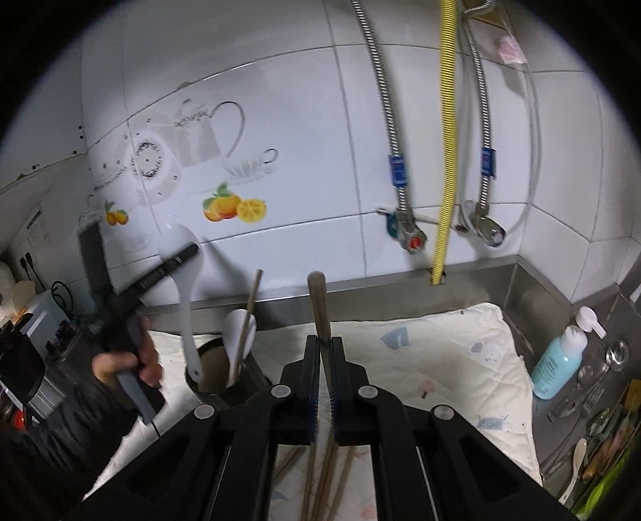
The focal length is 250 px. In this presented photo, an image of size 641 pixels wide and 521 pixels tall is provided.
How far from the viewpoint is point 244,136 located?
0.923 ft

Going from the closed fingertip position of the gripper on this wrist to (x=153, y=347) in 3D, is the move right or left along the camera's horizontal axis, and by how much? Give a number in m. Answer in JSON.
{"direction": "left", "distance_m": 0.187}

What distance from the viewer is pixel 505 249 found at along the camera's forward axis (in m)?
0.373

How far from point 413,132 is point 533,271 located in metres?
0.327

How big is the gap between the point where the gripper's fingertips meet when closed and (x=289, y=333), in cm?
30.3

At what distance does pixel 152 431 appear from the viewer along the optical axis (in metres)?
0.295

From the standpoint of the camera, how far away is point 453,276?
0.378 meters

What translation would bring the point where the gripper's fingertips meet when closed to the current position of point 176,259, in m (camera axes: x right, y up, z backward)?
(-0.162, 0.055, -0.111)

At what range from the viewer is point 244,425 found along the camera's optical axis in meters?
0.060

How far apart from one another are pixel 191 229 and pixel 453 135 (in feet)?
1.322

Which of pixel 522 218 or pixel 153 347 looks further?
pixel 522 218

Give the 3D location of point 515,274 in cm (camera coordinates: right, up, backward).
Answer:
(37.8, 0.4, -36.9)

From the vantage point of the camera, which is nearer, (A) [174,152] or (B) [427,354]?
(A) [174,152]

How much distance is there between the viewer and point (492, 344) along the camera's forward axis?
13.05 inches

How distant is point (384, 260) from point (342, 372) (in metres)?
0.319

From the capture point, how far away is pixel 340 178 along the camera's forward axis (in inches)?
12.53

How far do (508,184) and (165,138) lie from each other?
1.824ft

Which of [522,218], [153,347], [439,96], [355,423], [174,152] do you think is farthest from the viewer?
[522,218]

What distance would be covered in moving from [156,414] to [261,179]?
0.328m

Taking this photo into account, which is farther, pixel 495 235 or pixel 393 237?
pixel 393 237

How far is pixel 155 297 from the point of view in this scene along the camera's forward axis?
0.424 meters

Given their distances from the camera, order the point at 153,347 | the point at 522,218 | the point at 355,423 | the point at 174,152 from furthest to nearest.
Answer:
the point at 522,218
the point at 174,152
the point at 153,347
the point at 355,423

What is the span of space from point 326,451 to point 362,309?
0.234 metres

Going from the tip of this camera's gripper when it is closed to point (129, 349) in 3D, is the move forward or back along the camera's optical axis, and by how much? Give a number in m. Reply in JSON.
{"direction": "forward", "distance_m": 0.057}

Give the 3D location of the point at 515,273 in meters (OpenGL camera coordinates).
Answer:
(0.376, 0.005, -0.369)

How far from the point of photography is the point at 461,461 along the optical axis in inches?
1.70

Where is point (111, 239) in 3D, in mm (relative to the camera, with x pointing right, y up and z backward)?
(-414, 73, -349)
